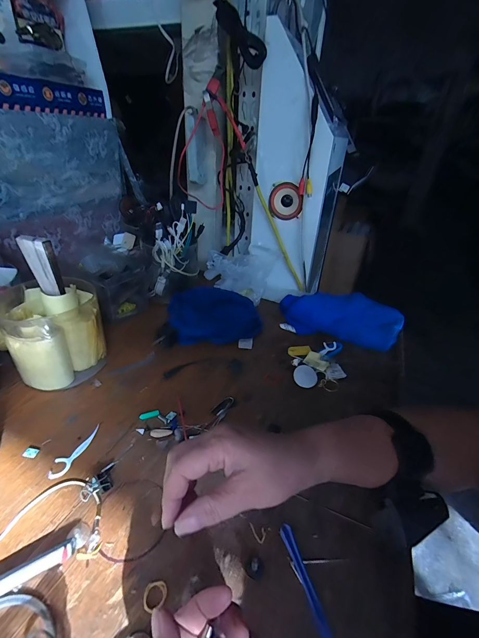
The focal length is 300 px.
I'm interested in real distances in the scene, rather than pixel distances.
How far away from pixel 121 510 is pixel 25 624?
9.5 cm

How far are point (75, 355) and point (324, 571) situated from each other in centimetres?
40.1

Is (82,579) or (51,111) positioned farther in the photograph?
(51,111)

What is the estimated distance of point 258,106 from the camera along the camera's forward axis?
61.2 cm

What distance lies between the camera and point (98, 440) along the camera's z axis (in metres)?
0.366

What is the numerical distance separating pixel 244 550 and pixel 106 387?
28.0 cm

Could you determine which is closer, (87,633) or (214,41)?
(87,633)

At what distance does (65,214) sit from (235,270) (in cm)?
37.5

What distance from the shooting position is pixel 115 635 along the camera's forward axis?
22.8cm

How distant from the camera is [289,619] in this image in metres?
0.241

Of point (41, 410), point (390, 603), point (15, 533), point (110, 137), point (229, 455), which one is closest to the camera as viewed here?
point (229, 455)

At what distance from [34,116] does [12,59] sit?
0.103m

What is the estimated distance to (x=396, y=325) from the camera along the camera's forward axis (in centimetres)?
56.0

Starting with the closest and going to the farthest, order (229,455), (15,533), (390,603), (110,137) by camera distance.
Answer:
(229,455), (390,603), (15,533), (110,137)

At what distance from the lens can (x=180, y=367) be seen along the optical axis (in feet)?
1.573

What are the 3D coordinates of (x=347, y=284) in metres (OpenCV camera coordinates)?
(0.680, -0.219, 1.882)

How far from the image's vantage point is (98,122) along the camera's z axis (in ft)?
2.133

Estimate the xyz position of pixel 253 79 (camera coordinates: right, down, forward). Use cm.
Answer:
(2.9, -48.4, 60.2)

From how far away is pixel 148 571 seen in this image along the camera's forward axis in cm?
26.3

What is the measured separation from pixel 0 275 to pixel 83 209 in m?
0.288

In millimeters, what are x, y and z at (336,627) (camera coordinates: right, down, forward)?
(77, 245, 236)

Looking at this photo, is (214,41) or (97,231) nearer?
(214,41)

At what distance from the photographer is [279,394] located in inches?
17.32
